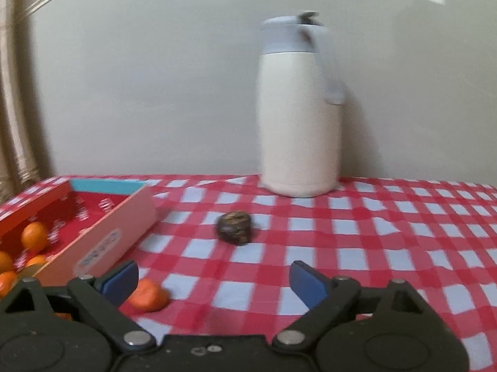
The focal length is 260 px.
With the gripper opened to 20 mm, will the small dark brown fruit at (234,227) fit between the fingers?
=> No
What is the depth value of the red-and-white checked cloth at (434,235) in mm? No need to be exact. Leave out the unit.
=> 239
